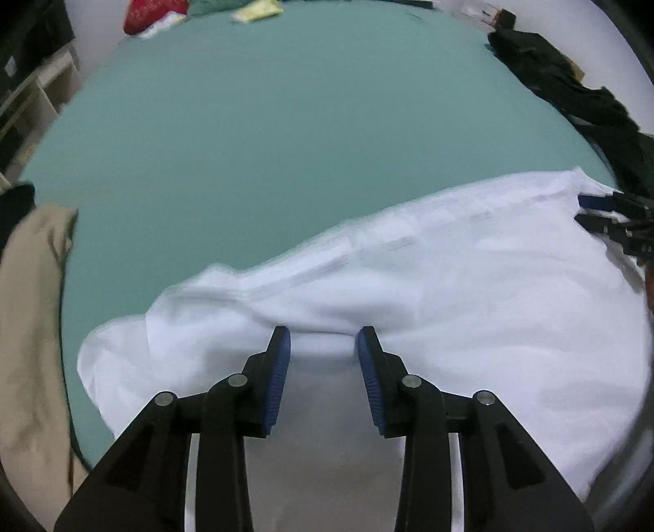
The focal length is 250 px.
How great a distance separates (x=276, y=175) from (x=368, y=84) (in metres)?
0.173

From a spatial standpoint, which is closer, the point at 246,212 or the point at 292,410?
the point at 292,410

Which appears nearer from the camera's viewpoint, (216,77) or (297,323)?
(297,323)

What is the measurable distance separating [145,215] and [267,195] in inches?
4.07

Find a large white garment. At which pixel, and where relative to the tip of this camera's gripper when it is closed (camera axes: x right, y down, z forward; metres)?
(429, 278), offset (0.065, -0.027, 0.015)

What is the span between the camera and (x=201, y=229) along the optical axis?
15.9cm

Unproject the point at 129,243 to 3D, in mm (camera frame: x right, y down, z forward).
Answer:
(-151, -18, 153)

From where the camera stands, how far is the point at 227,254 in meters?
0.152

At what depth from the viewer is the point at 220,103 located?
0.217 metres

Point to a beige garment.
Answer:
(32, 327)

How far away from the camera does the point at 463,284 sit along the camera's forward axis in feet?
0.475

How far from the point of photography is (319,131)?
7.76 inches

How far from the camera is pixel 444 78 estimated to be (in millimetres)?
255

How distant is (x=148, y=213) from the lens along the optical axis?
0.538 feet

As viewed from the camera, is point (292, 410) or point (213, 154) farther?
point (213, 154)

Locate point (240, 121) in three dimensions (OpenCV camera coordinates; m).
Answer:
(-0.079, -0.137, 0.202)

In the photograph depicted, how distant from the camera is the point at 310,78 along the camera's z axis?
0.236m

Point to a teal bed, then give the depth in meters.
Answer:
(285, 135), 0.194 meters

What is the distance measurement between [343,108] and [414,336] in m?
0.211

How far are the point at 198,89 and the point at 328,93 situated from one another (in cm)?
17.0
